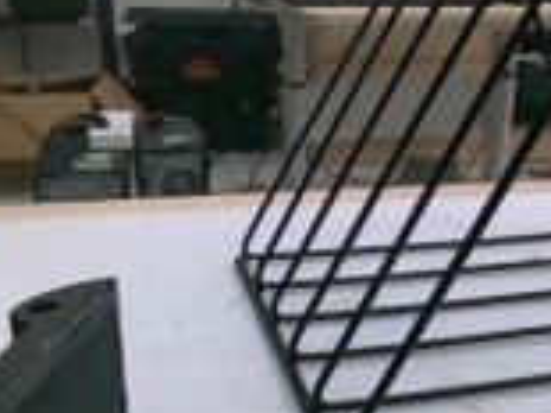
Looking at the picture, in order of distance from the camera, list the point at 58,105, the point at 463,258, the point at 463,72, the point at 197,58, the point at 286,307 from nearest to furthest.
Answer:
the point at 463,258, the point at 286,307, the point at 463,72, the point at 58,105, the point at 197,58

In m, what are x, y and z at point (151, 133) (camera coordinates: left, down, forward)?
(0.285, -0.164, 1.838)

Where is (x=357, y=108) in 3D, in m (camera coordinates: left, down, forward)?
(-0.210, -0.243, 1.983)

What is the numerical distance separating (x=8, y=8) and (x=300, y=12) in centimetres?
174.9

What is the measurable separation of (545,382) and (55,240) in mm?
249

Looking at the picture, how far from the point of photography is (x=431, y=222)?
420 millimetres

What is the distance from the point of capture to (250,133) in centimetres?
283.5

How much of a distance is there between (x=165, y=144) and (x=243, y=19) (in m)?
1.099

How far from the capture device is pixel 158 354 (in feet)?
0.953

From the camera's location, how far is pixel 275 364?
0.930 ft

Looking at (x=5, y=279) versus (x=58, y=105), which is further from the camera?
(x=58, y=105)

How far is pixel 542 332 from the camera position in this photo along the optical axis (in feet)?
0.982

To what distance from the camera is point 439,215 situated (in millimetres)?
431

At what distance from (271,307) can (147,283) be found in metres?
0.069

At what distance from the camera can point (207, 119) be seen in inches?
111.36

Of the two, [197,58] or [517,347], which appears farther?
[197,58]

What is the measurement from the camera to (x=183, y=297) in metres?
0.336
